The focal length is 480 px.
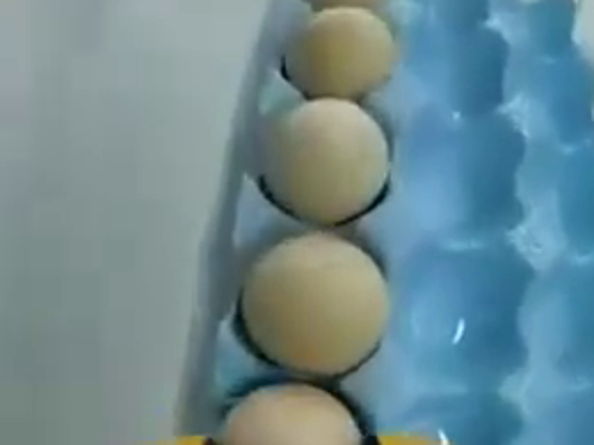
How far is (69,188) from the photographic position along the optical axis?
0.186 metres

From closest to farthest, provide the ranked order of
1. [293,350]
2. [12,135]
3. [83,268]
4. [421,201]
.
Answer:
[293,350] → [421,201] → [83,268] → [12,135]

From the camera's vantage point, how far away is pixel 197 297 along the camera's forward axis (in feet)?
0.555

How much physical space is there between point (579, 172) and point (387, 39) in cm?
9.0

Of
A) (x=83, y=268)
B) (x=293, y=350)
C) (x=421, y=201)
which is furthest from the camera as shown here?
(x=83, y=268)

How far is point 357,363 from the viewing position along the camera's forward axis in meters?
0.126

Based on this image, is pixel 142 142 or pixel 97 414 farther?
pixel 142 142

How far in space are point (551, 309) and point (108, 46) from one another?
0.741ft

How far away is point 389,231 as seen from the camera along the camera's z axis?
0.461 feet

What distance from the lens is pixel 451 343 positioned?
144 millimetres

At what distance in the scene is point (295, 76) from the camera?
16.1 cm

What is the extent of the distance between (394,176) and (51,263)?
134 mm

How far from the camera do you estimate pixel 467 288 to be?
149 mm

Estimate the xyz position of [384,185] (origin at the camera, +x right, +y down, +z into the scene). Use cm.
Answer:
(2.7, -1.1, 14.3)

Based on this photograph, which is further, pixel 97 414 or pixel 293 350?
pixel 97 414

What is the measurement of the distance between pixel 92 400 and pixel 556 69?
0.231 meters

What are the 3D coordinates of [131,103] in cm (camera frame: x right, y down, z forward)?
(-7.4, -5.3, 20.2)

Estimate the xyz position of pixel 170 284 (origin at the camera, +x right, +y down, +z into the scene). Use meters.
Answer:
(-0.046, 0.023, 0.171)

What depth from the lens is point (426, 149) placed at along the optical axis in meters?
0.162

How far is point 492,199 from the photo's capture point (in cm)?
15.7

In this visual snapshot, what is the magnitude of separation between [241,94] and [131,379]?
0.411ft

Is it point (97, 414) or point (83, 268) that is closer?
point (97, 414)

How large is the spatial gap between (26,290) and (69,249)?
2.5 cm
